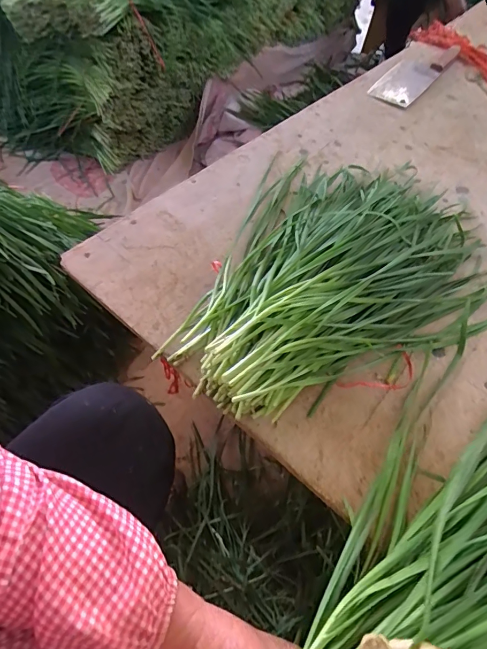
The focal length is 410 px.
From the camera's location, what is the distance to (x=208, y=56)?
1.095 meters

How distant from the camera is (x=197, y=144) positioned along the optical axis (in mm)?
1226

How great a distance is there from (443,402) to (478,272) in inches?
8.38

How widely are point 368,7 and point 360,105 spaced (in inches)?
42.22

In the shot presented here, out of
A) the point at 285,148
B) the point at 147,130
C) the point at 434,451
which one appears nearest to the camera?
the point at 434,451

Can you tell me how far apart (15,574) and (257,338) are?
25.3 centimetres

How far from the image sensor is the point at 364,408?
16.72 inches

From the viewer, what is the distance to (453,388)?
0.443 meters

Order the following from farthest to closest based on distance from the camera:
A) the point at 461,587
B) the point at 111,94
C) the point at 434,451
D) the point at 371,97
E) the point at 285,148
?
the point at 111,94
the point at 371,97
the point at 285,148
the point at 434,451
the point at 461,587

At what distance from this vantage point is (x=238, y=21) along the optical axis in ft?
3.591

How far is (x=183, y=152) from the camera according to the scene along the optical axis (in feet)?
4.045

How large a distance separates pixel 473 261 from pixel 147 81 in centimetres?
91.3

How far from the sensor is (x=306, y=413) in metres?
0.423

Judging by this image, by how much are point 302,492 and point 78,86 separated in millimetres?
1089

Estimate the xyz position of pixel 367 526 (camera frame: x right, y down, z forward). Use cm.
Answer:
(10.3, 16.6, 33.6)

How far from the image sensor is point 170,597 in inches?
11.05

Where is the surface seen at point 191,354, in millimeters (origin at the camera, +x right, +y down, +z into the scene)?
(-56, 32, 444)

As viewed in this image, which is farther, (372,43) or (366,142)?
(372,43)

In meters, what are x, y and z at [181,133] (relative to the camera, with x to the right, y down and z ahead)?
(-0.193, -0.592, 1.266)

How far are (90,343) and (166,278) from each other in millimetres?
407

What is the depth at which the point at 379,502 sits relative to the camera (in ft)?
1.152

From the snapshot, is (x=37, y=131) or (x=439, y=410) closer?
(x=439, y=410)

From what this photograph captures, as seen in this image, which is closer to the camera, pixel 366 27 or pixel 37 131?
pixel 37 131
